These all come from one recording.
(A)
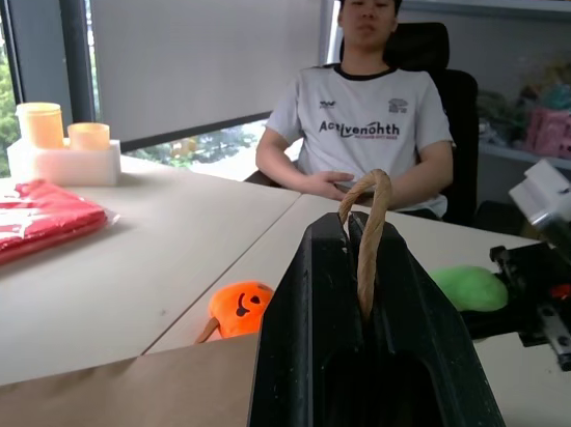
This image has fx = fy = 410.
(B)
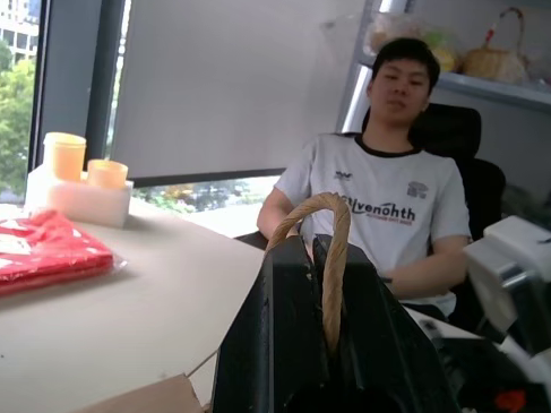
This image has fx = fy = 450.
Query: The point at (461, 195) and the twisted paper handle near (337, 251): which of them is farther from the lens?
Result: point at (461, 195)
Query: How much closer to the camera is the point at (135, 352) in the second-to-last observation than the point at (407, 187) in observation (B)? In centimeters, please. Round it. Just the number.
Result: 75
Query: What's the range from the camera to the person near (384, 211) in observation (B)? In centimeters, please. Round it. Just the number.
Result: 107
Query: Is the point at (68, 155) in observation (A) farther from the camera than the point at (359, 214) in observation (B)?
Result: No.
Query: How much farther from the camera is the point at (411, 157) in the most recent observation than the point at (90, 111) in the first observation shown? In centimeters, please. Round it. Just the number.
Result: 16
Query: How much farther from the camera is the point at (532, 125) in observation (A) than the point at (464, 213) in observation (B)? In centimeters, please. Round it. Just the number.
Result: 21
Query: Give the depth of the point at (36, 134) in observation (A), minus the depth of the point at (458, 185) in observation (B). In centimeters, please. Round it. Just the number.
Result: -47
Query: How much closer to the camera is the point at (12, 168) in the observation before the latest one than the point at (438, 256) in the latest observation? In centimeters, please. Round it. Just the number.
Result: 39
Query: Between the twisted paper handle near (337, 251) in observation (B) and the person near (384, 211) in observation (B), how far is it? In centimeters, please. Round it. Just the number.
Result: 103
